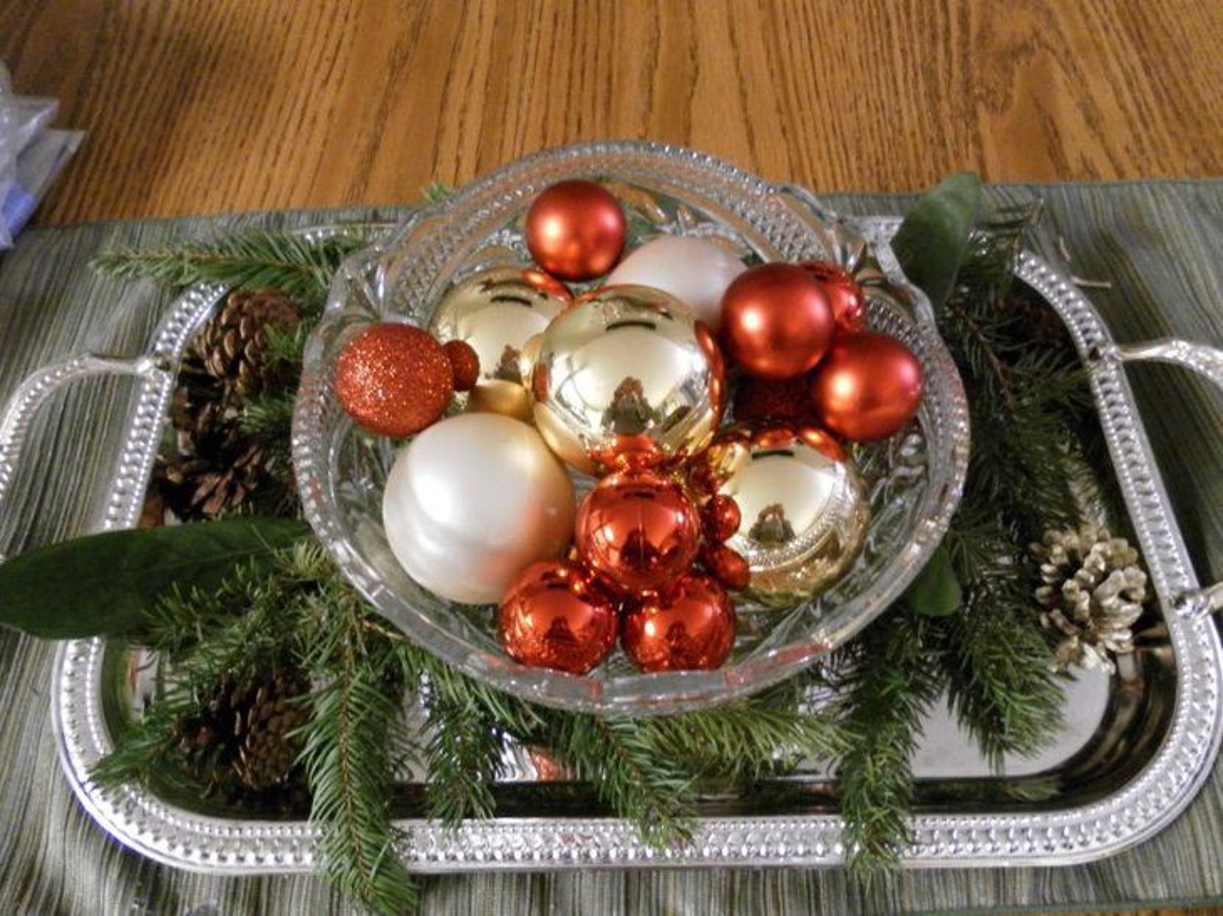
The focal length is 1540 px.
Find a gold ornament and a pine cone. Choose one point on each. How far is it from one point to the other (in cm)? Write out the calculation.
Gold ornament: at (627, 380), depth ≈ 48.7 cm
Pine cone: at (1089, 595), depth ≈ 53.9 cm
Offset in the image plane ≈ 17.8 cm
Depth offset = 53.9 - 48.7 = 5.2 cm
Distance = sqrt(offset in the image plane^2 + depth offset^2) = sqrt(17.8^2 + 5.2^2) = 18.5 cm
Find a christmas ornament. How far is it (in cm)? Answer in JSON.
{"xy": [476, 506], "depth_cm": 48.2}
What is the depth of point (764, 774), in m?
0.53
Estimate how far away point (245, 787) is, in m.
0.52
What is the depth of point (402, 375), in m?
0.50
